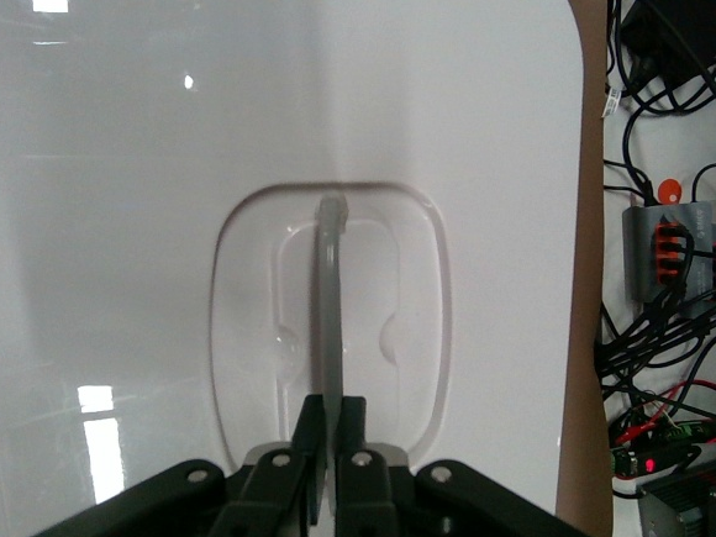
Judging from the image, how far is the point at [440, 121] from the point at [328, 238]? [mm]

76

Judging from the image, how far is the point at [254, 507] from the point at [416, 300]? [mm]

127

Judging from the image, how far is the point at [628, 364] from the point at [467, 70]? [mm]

392

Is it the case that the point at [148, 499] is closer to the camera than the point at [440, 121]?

yes

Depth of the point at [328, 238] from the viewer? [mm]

159

